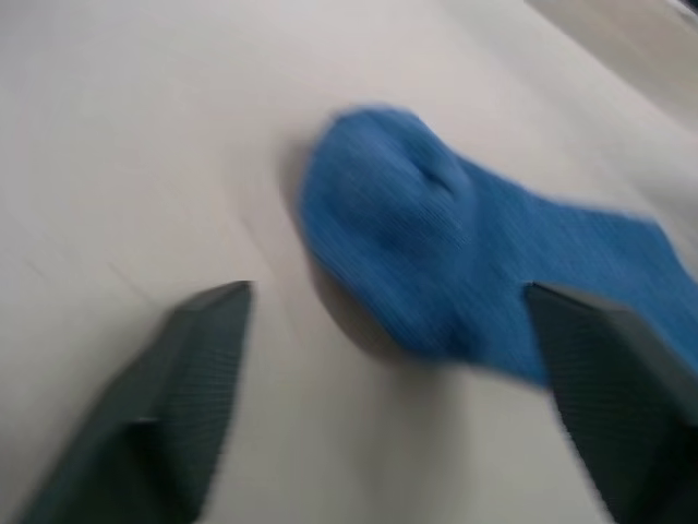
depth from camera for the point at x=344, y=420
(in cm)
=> 9.6
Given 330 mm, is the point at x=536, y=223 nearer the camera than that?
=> yes
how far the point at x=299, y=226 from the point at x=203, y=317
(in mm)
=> 48
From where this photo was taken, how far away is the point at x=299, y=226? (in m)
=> 0.116
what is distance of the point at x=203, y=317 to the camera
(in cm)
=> 7.3
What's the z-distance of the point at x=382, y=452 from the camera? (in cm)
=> 9.4
